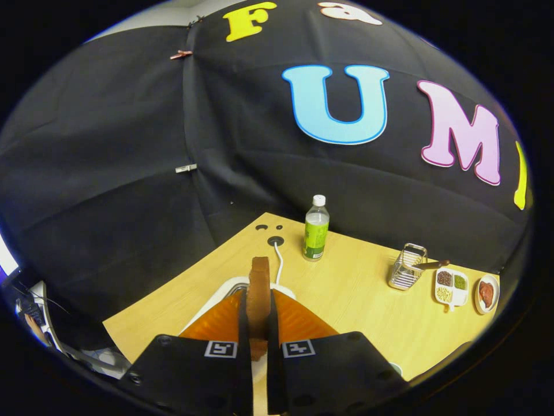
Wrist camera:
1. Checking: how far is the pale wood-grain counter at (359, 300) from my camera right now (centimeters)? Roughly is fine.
About 37 centimeters
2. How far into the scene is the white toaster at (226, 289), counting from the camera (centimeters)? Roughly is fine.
About 25 centimeters
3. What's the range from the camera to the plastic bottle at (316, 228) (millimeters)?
About 464 millimeters
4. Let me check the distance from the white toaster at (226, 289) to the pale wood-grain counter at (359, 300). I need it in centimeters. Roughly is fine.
About 32 centimeters
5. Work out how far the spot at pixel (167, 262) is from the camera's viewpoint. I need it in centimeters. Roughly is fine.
About 70 centimeters
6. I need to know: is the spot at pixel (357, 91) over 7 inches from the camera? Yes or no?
Yes
